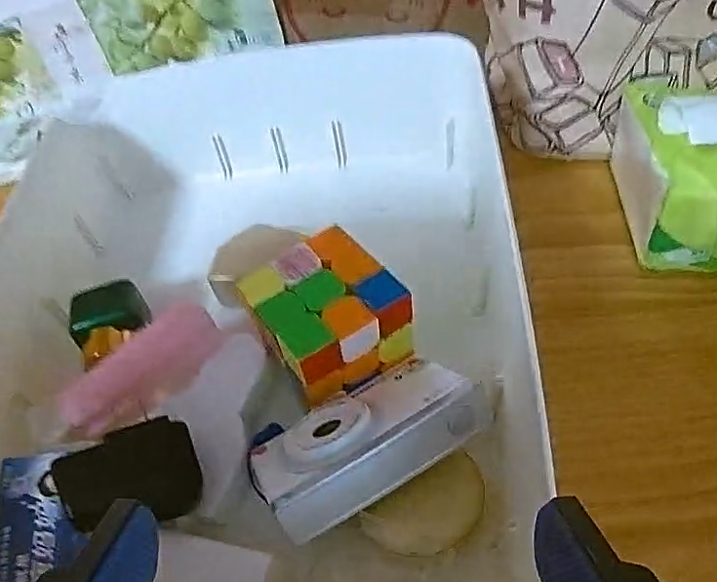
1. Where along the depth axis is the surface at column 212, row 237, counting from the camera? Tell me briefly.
The range from the camera to the surface at column 212, row 237 is 13.9 in.
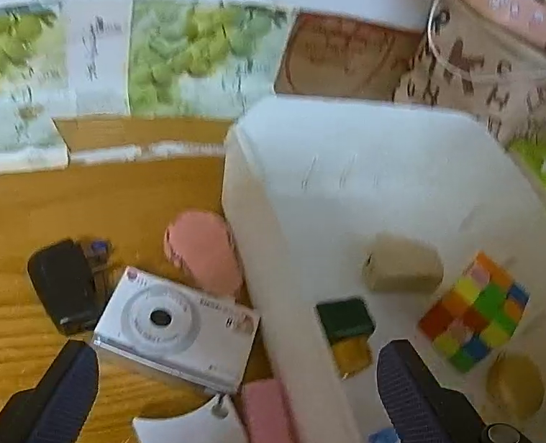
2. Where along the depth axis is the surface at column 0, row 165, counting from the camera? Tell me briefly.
The range from the camera to the surface at column 0, row 165 is 12.1 in.
